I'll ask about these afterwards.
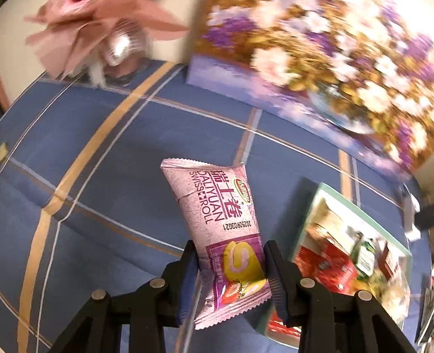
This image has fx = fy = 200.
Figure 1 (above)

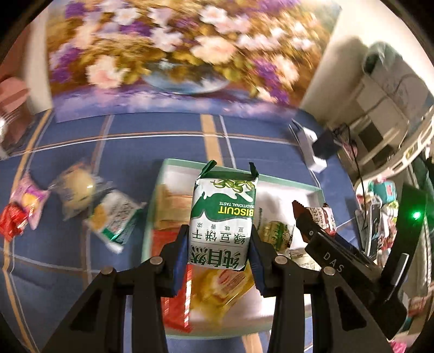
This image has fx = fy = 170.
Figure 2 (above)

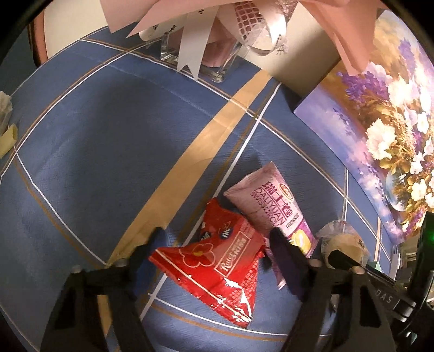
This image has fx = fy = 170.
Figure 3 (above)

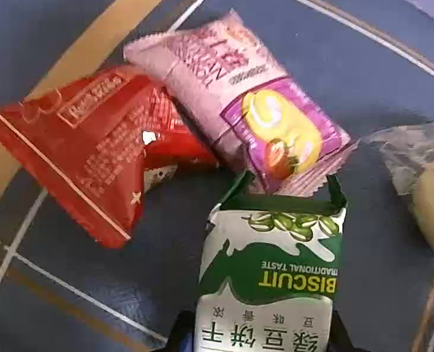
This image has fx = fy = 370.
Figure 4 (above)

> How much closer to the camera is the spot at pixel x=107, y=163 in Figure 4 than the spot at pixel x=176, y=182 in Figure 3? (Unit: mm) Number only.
28
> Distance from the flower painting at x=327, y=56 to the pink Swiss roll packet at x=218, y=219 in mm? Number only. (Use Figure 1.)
337
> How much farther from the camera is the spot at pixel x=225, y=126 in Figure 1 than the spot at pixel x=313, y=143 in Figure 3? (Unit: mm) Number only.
106
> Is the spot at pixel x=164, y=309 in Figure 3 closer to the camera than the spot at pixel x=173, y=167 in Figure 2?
Yes
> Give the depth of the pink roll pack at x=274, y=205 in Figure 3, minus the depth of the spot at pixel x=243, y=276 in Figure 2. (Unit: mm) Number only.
-40
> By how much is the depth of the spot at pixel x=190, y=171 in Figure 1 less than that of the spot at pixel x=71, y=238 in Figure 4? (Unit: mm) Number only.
33
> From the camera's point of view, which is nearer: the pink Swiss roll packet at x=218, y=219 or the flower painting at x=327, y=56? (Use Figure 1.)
pink Swiss roll packet
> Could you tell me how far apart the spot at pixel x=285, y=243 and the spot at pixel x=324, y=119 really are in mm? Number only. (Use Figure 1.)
258
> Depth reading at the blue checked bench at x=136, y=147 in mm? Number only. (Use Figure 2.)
257
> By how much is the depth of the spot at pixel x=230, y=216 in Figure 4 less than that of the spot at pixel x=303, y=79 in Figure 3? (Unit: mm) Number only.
137
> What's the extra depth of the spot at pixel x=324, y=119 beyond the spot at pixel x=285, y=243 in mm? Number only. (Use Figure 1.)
97
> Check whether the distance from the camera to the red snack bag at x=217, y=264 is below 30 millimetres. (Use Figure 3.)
No
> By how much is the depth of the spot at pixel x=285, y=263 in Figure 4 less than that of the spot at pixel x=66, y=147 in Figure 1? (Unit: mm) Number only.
161
